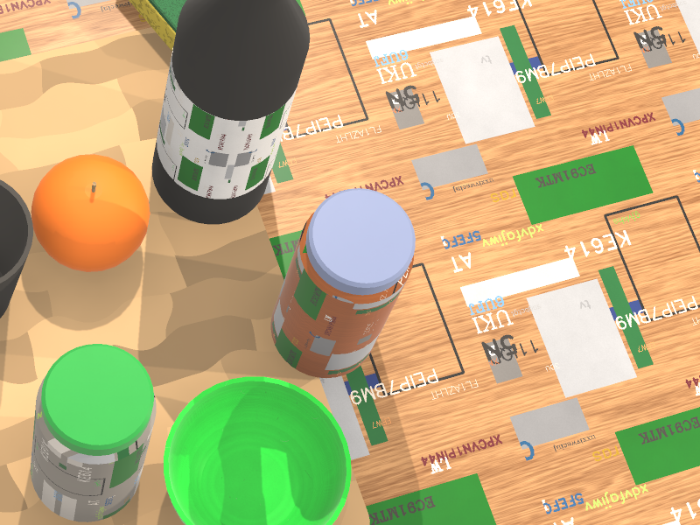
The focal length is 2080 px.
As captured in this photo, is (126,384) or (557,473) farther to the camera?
(557,473)

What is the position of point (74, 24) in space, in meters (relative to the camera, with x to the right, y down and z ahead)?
(-0.183, -0.158, 1.379)

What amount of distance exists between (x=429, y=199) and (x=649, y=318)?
0.539ft

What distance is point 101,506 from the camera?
1217 mm

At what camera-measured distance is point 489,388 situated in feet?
4.357

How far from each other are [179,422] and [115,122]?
0.742 ft

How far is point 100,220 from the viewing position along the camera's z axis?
125.8cm

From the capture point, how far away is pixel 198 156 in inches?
49.36

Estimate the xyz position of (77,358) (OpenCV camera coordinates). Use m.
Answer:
(-0.149, 0.052, 1.138)

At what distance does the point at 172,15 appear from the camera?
4.448 feet

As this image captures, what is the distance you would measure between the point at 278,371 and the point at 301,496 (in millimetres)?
84

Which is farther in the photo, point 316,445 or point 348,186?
point 348,186

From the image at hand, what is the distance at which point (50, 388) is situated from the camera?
3.703 ft

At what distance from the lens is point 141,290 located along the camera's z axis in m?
1.313

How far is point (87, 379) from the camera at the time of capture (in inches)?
44.66

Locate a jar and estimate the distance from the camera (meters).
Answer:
[91, 432], 1.123 meters

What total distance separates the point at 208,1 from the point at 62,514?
32.2cm
